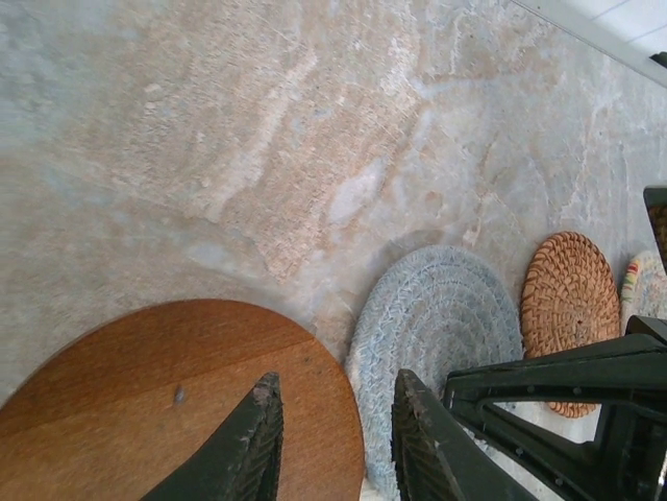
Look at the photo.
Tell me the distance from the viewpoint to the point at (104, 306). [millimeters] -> 111
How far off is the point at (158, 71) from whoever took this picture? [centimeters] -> 12.5
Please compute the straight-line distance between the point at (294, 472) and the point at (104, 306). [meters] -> 0.075
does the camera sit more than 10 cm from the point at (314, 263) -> yes
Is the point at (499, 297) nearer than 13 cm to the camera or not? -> no
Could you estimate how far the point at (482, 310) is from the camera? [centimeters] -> 18.9
